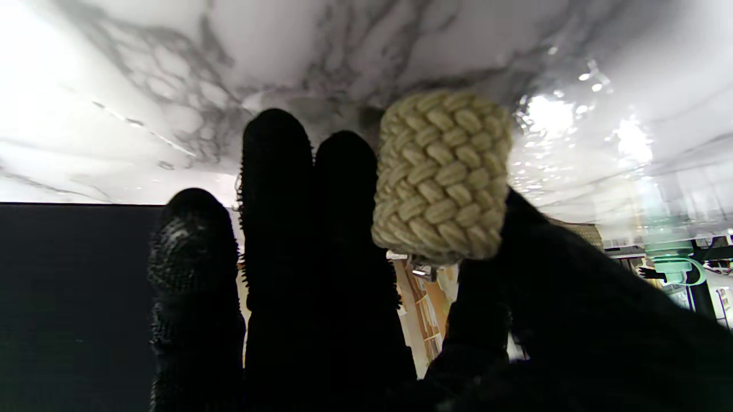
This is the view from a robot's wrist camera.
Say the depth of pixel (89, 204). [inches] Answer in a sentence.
Pixel (89, 204) appears at a camera distance of 5.8in.
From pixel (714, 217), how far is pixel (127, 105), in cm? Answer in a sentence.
The distance separating pixel (714, 217) and pixel (127, 105) is roughly 53.6cm.
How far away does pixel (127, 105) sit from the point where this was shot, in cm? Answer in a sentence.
The z-distance from the camera to pixel (127, 105) is 7.3cm.
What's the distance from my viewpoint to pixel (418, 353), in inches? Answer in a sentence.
The camera sees pixel (418, 353) at a depth of 35.6in.
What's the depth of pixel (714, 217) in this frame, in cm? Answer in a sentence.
Relative to the camera, pixel (714, 217) sits at a depth of 34.7cm.
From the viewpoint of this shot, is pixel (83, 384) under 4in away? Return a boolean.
false
